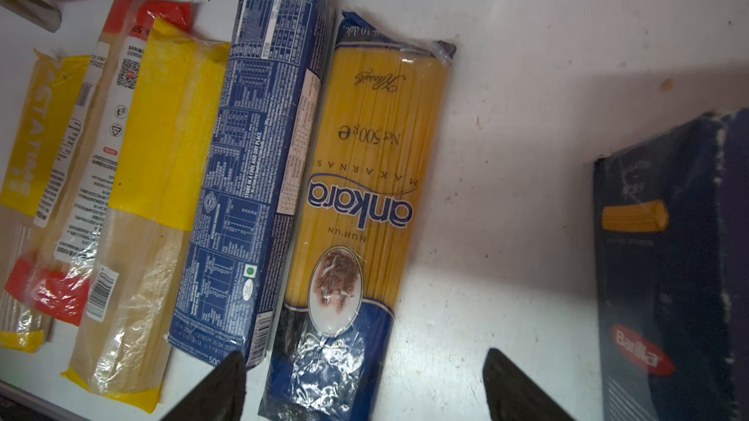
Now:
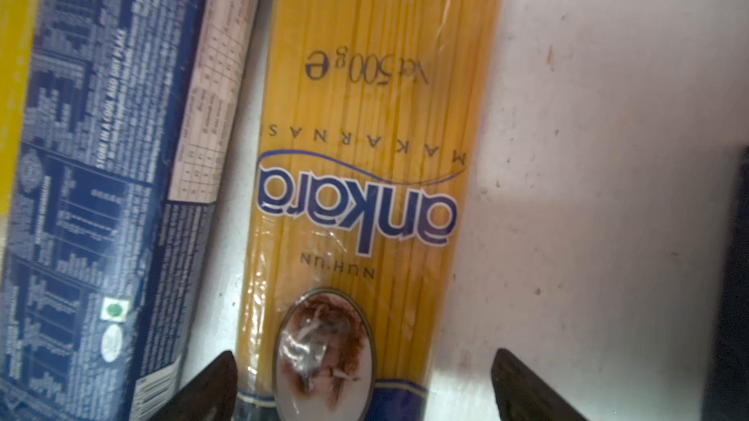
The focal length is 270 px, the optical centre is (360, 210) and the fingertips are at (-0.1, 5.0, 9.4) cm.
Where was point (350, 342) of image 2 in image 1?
[350, 275]
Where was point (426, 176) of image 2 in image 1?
[395, 190]
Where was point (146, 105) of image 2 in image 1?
[269, 166]
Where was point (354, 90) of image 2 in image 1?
[361, 145]
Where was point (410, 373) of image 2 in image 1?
[381, 296]
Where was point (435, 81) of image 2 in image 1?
[402, 143]
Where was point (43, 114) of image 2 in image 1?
[218, 174]
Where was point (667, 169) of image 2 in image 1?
[552, 178]
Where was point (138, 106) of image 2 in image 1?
[265, 167]
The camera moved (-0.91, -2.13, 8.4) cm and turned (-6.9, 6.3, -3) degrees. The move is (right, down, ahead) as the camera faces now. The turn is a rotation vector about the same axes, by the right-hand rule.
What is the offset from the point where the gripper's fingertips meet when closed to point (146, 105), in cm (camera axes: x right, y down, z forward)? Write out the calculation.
Match in image 1: (269, 166)
Lens distortion: small
Without the rotation = (269, 166) rotated by (6.9, -6.3, 3) degrees = (235, 123)
Shift in x = 235 - 146 = 89 px
Pixels from centre = 235 - 360 = -125 px
Depth = (focal length × move right - pixels from centre × move ahead) / shift = (270 × (-0.91) - (-125) × 8.4) / 89 = (-245.7 - (-1050)) / 89 = 804.3 / 89 = 9.0 cm
Right of the camera ≈ -7.1 cm
Down from the camera ≈ -3.3 cm
Offset = (right, down, depth) - fingertips = (-7.1, -3.3, 9.0) - (-0.1, 5.0, 9.4) = (-7.0, -8.3, -0.4) cm
Between the fingers? no
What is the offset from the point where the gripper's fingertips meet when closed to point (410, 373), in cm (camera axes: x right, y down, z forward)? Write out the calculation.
Match in image 1: (381, 296)
Lens distortion: small
Without the rotation = (381, 296) rotated by (6.9, -6.3, 3) degrees = (348, 261)
Shift in y = 261 - 373 = -112 px
Pixels from centre = 261 - 210 = 51 px
Depth = (focal length × move down - pixels from centre × move ahead) / shift = (270 × (-2.13) - 51 × 8.4) / (-112) = (-575.1 - 428.4) / (-112) = -1003.5 / (-112) = 9.0 cm
Right of the camera ≈ 1.7 cm
Down from the camera ≈ 5.1 cm
Offset = (right, down, depth) - fingertips = (1.7, 5.1, 9.0) - (-0.1, 5.0, 9.4) = (1.8, 0.1, -0.4) cm
Between the fingers? yes
